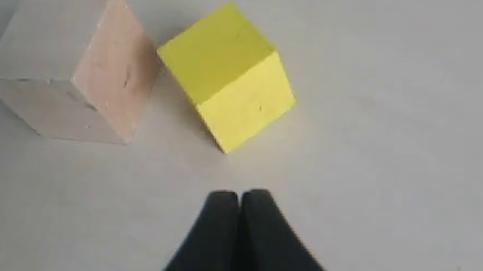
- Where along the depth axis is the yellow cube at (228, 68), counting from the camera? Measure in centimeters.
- 33 cm.
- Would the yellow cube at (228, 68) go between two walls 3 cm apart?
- No.
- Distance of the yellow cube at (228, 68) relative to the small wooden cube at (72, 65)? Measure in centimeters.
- 10 cm.
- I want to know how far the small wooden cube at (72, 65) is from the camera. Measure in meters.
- 0.35 m.
